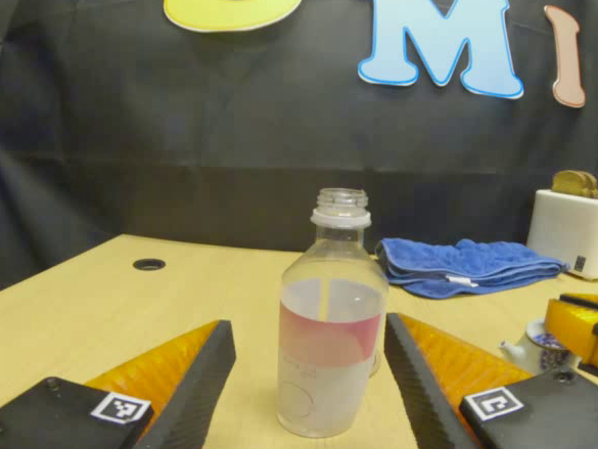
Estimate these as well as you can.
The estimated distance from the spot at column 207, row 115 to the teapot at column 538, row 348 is 25.2 in.
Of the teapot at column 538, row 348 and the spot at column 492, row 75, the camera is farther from the spot at column 492, row 75.
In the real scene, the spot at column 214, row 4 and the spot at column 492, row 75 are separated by 24.6 in, point to point.
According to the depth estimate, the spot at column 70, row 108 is 22.3 in from the camera.
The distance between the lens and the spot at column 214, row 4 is 20.4 in.
